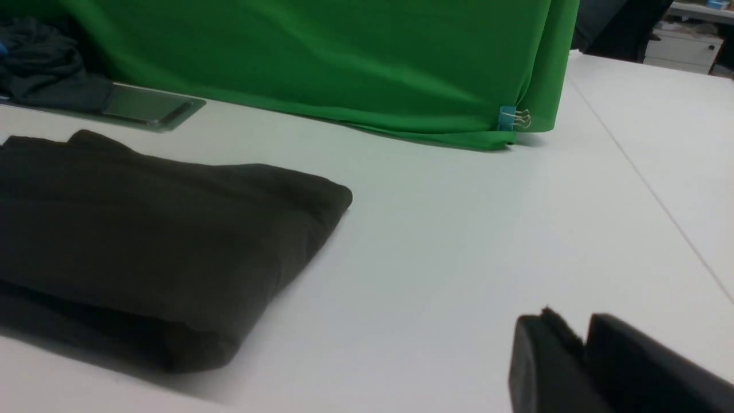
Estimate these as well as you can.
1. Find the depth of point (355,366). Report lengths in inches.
12.8 in
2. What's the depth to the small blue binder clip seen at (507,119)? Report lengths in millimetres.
661 mm
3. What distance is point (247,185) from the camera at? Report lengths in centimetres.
45.2 cm
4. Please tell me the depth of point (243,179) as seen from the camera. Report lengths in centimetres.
45.9 cm
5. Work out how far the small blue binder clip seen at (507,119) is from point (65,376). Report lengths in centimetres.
54.5 cm
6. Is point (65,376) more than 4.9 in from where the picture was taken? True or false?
true
